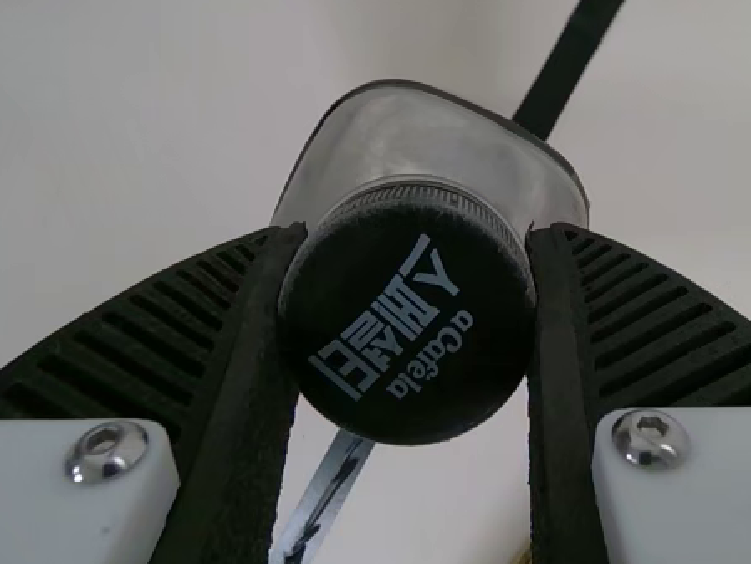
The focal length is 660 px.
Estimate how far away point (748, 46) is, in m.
0.318
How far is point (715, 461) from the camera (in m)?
0.061
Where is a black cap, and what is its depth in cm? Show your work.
Location: (405, 308)
Opposite edges: (406, 183), (406, 442)
Size in pixels = 442 - 183 = 259 px
Physical size: about 4.0 cm
Distance = focal length * physical size / size in pixels = 660 * 4.0 / 259 = 10.2 cm
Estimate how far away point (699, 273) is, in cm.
32.1
